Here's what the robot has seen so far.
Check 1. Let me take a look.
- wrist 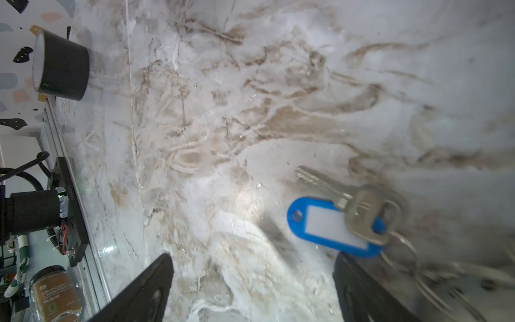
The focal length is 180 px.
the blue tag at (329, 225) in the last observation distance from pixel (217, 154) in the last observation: 9 cm
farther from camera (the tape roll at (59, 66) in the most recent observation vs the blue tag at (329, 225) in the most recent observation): the tape roll
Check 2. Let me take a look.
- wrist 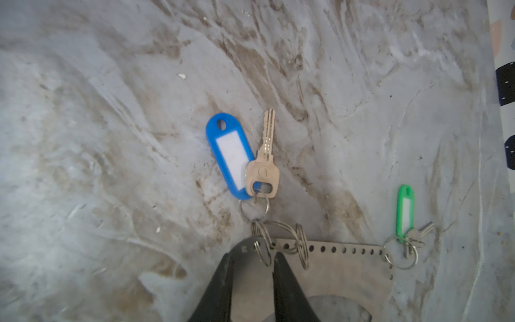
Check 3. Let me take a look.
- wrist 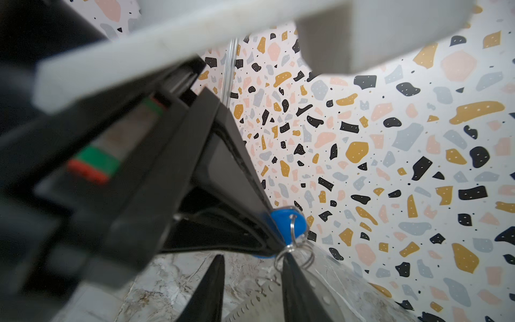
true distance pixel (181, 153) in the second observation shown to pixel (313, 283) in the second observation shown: 12 cm
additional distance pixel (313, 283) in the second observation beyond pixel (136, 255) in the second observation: 4 cm
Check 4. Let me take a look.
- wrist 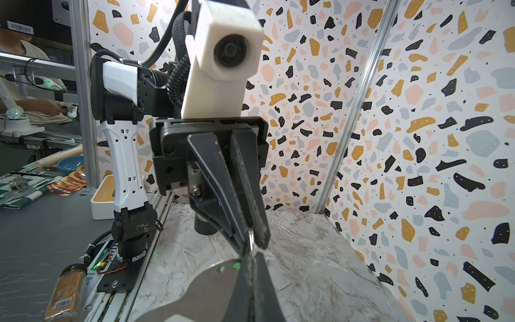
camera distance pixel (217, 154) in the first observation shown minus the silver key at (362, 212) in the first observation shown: 5 cm
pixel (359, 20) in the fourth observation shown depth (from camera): 71 cm
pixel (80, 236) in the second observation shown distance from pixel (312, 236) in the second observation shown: 13 cm
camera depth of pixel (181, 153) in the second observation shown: 10 cm
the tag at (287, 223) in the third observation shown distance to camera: 10 cm
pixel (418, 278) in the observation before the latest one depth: 48 cm
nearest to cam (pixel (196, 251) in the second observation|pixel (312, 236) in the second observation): pixel (196, 251) in the second observation
